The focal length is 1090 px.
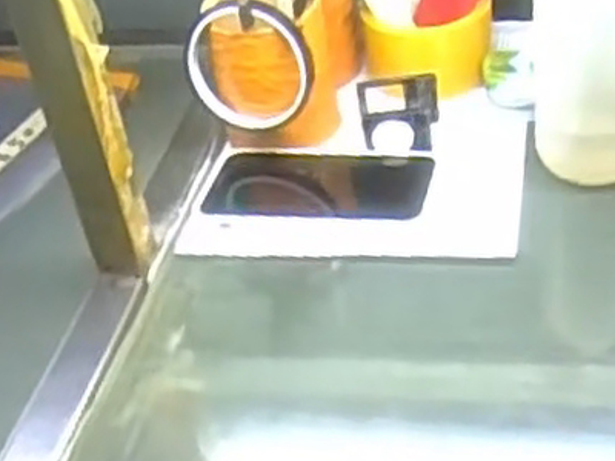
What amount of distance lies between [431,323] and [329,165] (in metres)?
0.216

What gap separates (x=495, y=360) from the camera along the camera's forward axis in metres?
0.584

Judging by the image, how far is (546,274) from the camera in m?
0.628

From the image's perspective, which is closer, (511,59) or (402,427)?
(402,427)

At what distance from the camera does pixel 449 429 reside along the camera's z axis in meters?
0.546

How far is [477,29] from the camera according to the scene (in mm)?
771

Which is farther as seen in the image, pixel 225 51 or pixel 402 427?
pixel 225 51

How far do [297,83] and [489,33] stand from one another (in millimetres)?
166

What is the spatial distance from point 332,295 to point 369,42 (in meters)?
0.230

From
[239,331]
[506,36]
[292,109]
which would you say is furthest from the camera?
[506,36]

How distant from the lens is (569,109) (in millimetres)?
662

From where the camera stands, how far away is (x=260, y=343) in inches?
24.30

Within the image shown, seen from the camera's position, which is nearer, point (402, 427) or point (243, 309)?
point (402, 427)

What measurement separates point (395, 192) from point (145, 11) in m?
0.236

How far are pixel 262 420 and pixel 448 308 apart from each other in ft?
0.419

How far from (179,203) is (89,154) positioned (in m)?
0.120

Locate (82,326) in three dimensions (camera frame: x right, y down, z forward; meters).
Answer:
(-0.131, 0.056, 0.644)

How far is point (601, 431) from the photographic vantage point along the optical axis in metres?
0.527

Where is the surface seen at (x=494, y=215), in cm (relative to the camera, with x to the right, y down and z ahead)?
(11.4, -0.9, 66.1)

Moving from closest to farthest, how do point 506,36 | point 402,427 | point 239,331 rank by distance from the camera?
point 402,427 → point 239,331 → point 506,36

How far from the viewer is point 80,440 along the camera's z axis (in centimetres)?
58.1

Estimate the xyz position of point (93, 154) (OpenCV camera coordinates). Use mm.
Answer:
(-119, -42, 616)

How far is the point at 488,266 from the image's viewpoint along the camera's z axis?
635mm
